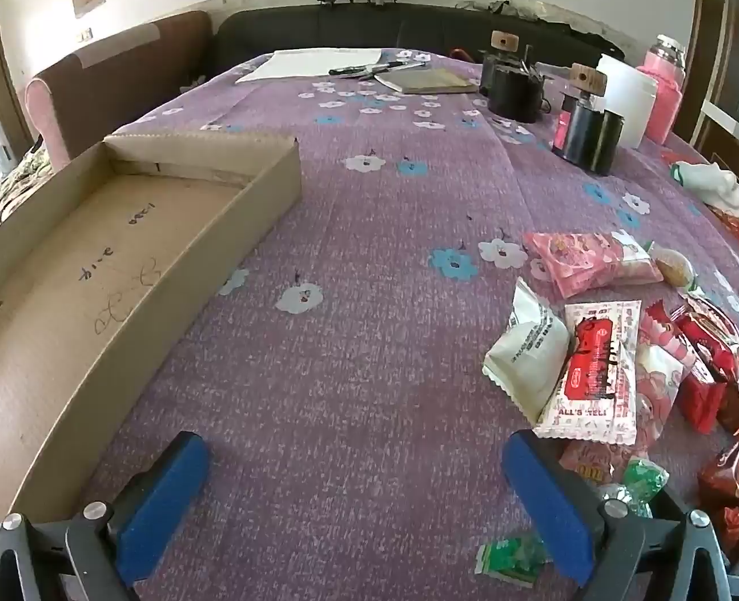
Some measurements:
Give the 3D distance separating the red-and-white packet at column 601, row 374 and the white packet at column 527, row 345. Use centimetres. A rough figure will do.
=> 3 cm.
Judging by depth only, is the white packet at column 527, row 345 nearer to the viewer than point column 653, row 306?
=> Yep.
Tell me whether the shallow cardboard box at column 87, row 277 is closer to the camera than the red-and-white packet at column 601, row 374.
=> Nope.
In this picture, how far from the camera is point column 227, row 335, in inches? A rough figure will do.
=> 5 in.
